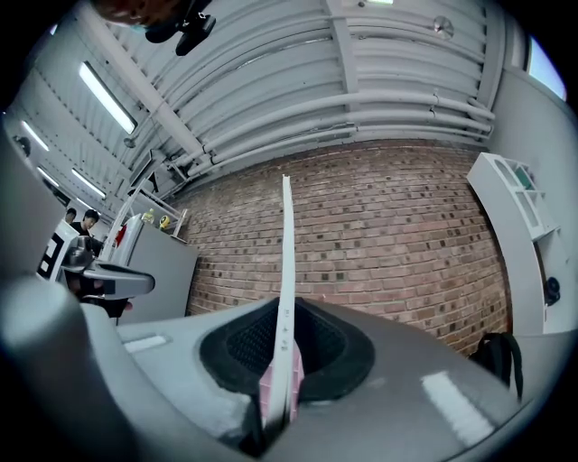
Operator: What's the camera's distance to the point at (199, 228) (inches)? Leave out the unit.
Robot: 49.7
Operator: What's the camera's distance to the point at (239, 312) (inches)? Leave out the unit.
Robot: 3.0
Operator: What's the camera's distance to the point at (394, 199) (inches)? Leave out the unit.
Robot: 30.6
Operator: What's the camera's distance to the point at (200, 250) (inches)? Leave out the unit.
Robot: 43.7
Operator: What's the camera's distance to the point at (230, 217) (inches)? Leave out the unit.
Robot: 46.0
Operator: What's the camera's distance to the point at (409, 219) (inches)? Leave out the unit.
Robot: 27.2
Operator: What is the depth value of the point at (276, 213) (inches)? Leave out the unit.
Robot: 40.3
